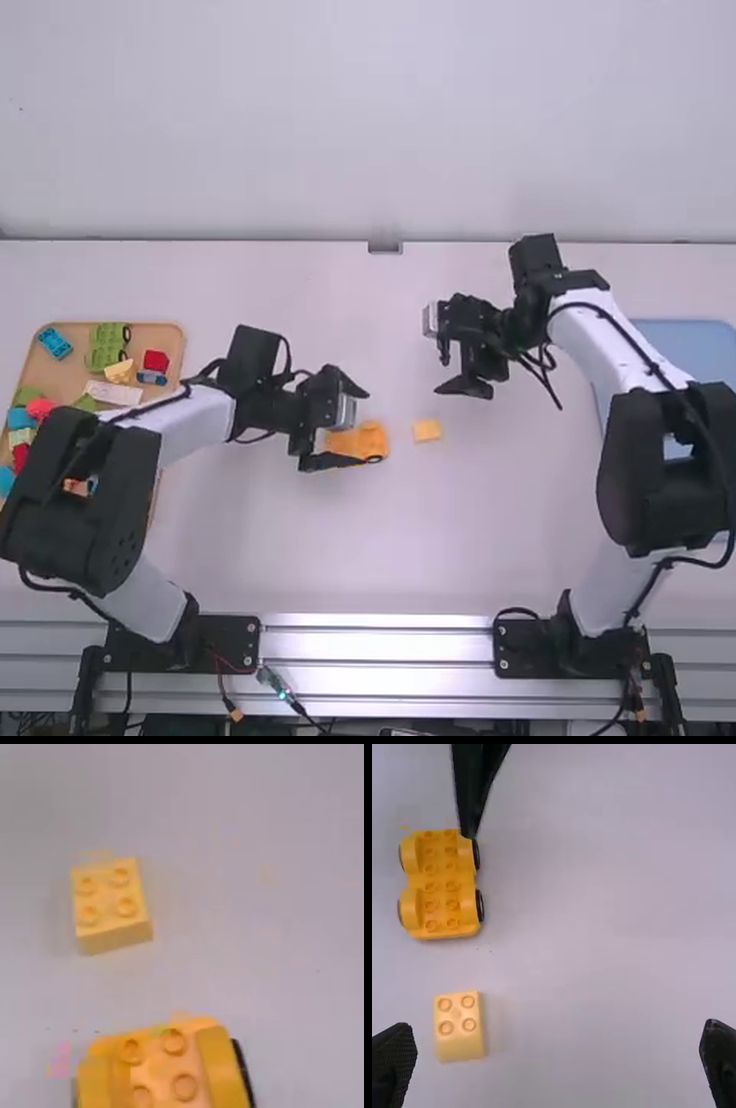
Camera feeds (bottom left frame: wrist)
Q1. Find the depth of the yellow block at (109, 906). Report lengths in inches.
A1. 8.6 inches

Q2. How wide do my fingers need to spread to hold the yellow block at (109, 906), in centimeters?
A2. 3.2 centimeters

